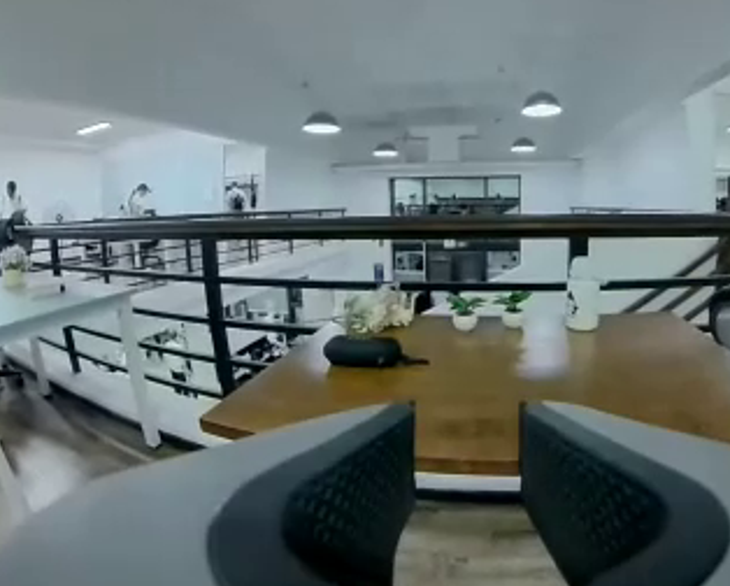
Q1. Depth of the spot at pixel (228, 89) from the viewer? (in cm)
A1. Depth: 406.2 cm.

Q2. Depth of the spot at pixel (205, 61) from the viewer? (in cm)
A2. Depth: 362.8 cm.

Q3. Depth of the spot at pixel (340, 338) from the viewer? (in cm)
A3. Depth: 75.0 cm.

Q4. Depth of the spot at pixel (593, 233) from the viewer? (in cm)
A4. Depth: 88.7 cm.

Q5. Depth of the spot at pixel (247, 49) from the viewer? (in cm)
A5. Depth: 394.4 cm.

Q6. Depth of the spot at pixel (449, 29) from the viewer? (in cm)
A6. Depth: 321.9 cm.

